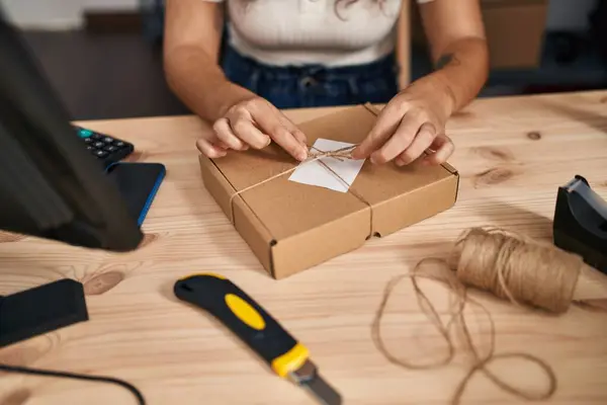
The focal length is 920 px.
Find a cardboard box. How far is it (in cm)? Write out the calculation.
Location: (316, 209)
Endpoints: (221, 207), (457, 186)
Span in the image = sqrt((457 - 221)**2 + (207 - 186)**2) = 237 px
Real span ~ 25.7 cm
Distance = focal length * real span / span in the image = 920 * 25.7 / 237 = 99.8 cm
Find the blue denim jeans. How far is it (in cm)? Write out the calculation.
Location: (313, 82)
Endpoints: (226, 74), (396, 86)
Span in the image = sqrt((396 - 226)**2 + (86 - 74)**2) = 170 px
Real span ~ 26.9 cm
Distance = focal length * real span / span in the image = 920 * 26.9 / 170 = 145.6 cm
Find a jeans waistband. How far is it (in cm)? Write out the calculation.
Location: (308, 70)
Endpoints: (223, 62), (395, 70)
Span in the image = sqrt((395 - 223)**2 + (70 - 62)**2) = 172 px
Real span ~ 27.5 cm
Distance = focal length * real span / span in the image = 920 * 27.5 / 172 = 147.1 cm
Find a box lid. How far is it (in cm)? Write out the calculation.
Location: (317, 200)
Endpoints: (234, 188), (452, 168)
Span in the image = sqrt((452 - 234)**2 + (188 - 168)**2) = 219 px
Real span ~ 24.0 cm
Distance = focal length * real span / span in the image = 920 * 24.0 / 219 = 100.8 cm
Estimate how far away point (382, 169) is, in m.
1.03
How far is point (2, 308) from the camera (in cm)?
95.1
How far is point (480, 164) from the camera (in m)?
1.12
